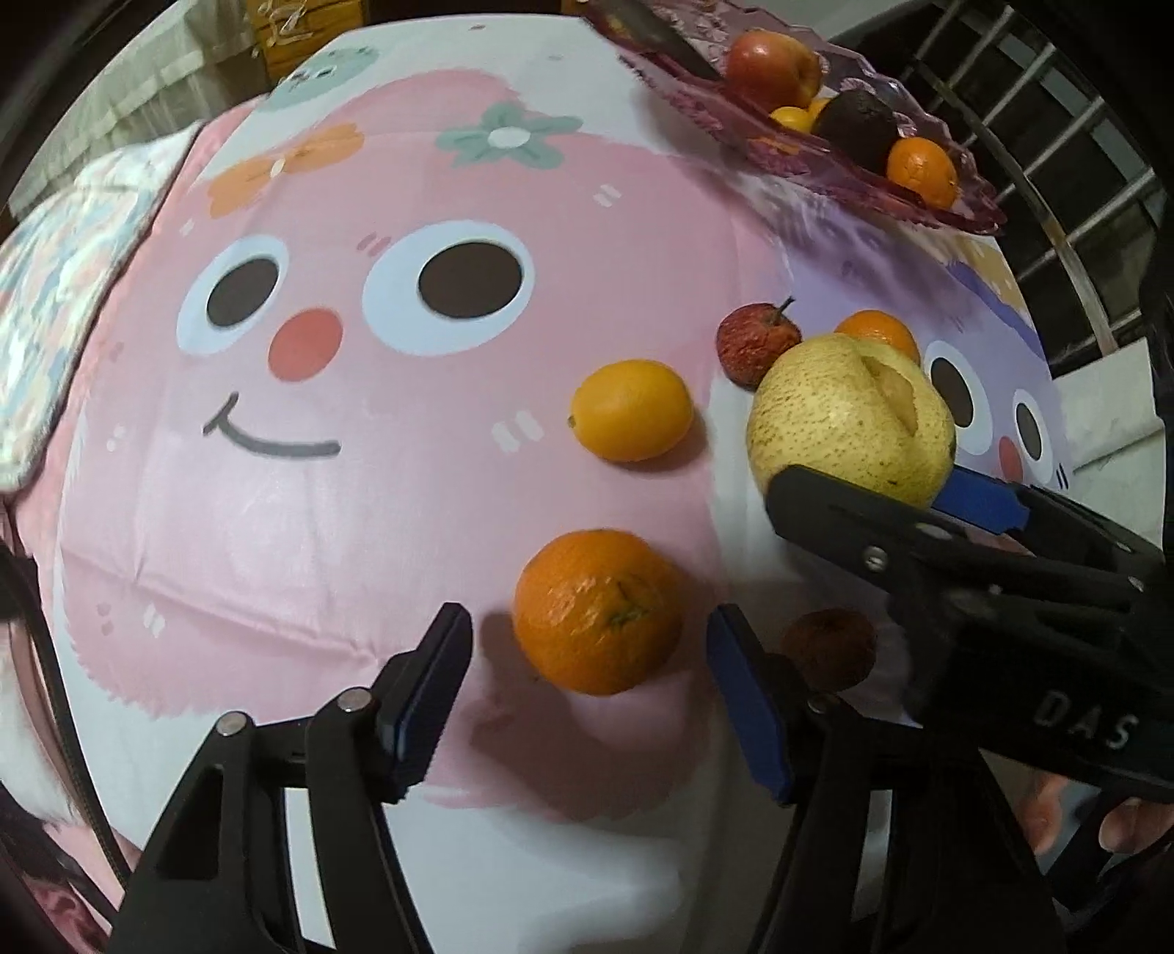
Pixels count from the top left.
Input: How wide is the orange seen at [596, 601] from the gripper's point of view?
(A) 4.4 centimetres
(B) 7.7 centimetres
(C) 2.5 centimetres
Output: (A)
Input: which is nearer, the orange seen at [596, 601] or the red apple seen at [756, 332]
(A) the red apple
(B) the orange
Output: (B)
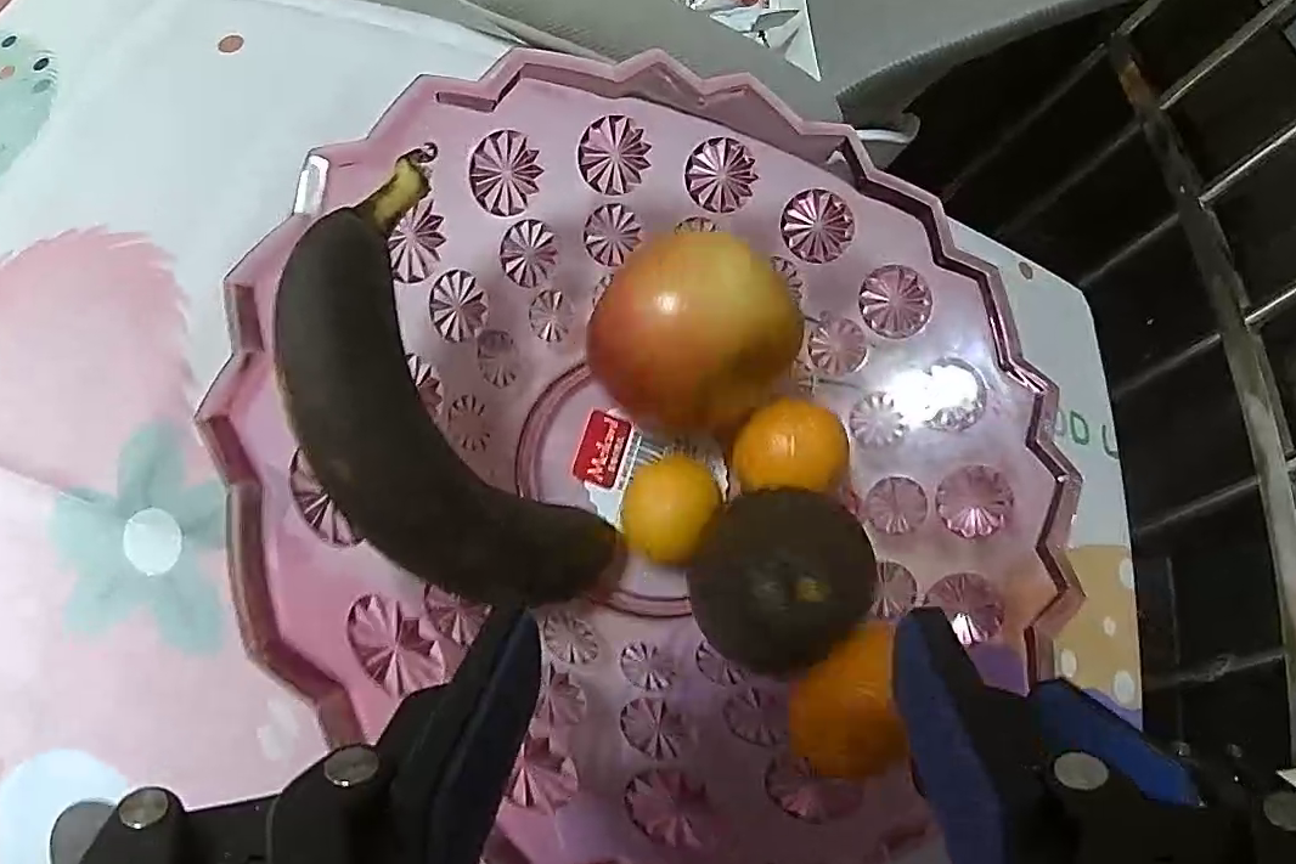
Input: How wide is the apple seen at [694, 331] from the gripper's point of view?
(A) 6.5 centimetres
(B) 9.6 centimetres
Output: (A)
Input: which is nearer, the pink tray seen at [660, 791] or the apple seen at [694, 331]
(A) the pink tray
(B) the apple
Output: (A)
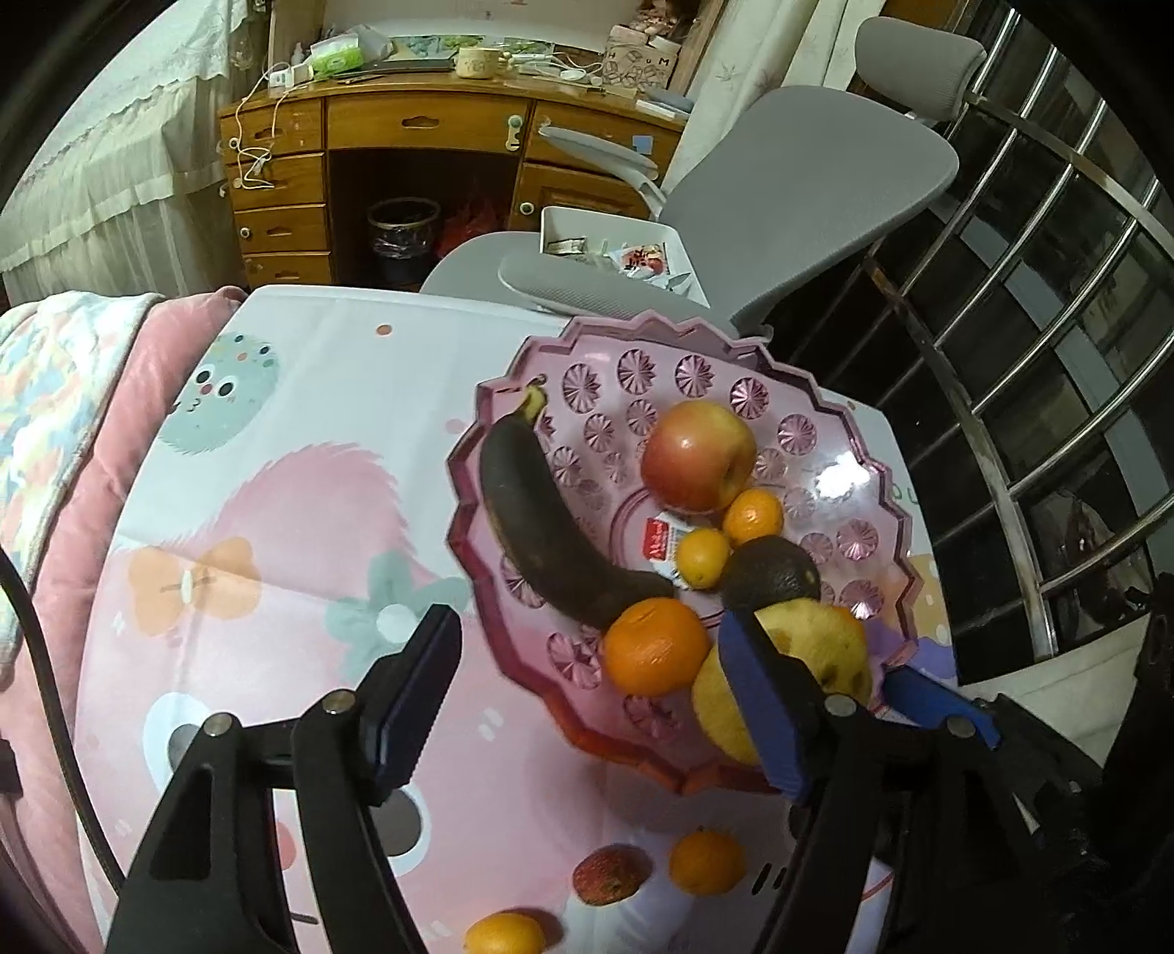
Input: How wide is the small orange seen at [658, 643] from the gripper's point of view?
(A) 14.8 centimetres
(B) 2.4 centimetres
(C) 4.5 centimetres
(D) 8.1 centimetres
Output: (C)
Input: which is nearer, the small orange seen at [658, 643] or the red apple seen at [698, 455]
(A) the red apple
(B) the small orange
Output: (B)
